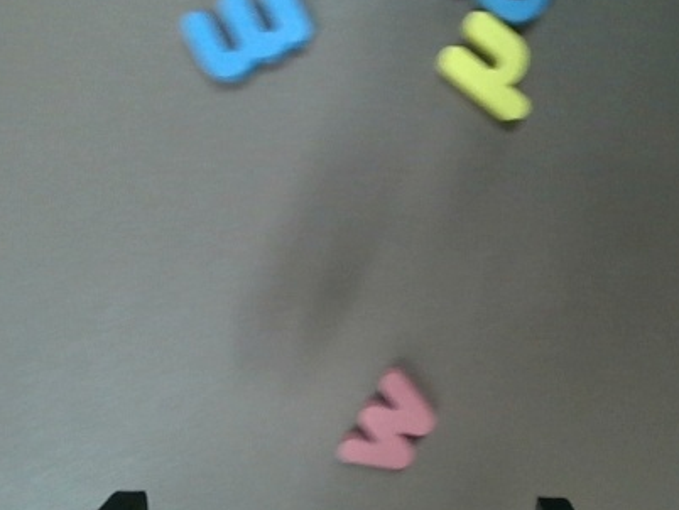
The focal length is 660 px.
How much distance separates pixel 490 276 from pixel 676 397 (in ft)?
0.280

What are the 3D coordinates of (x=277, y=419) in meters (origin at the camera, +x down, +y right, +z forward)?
(0.059, -0.022, 0.234)

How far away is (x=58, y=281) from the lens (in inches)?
9.06

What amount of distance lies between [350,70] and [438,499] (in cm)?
15.7

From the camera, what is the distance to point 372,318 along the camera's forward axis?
0.761ft

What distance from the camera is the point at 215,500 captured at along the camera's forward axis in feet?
0.771

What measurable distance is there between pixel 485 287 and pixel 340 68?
92mm

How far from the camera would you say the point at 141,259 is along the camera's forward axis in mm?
230

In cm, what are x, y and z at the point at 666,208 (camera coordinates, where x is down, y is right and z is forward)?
(-1.7, 11.9, 23.0)

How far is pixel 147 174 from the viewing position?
0.229 meters

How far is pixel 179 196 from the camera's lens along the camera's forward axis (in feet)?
0.752

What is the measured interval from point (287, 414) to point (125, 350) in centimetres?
6.1

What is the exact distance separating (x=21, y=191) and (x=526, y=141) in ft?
0.571

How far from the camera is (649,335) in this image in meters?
0.233

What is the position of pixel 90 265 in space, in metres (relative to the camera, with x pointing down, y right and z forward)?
(0.004, -0.085, 0.230)

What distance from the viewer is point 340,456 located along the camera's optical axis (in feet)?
0.770

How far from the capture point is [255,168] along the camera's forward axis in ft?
0.751

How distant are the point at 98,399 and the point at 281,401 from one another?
6.3 cm
